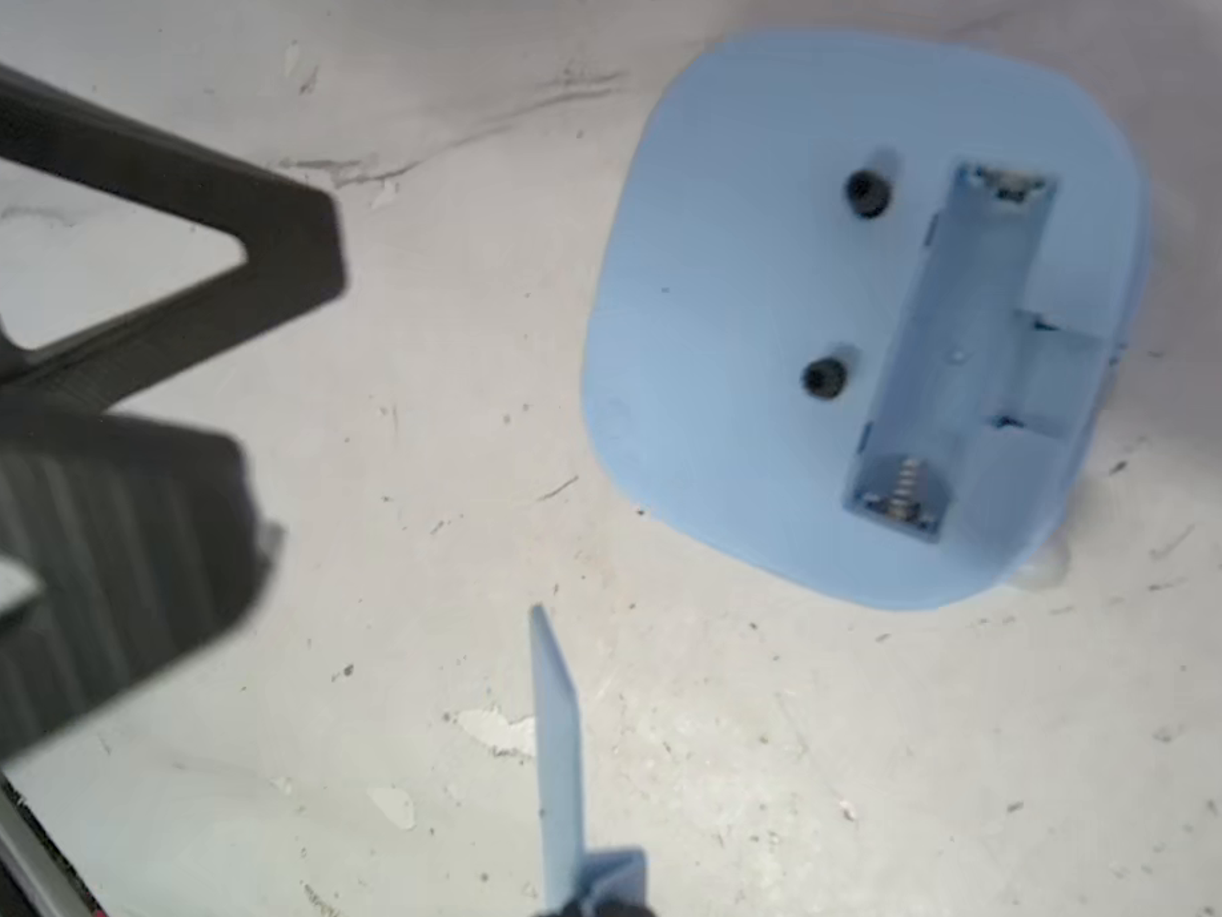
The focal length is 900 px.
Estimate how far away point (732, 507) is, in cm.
16.6
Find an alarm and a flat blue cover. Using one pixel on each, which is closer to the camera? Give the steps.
Alarm: pixel (759, 332), depth ≈ 16.2 cm
Flat blue cover: pixel (559, 764), depth ≈ 10.0 cm
Depths: 10.0 < 16.2
Closer: flat blue cover
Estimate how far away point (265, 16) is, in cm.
27.4
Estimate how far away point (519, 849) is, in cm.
24.0
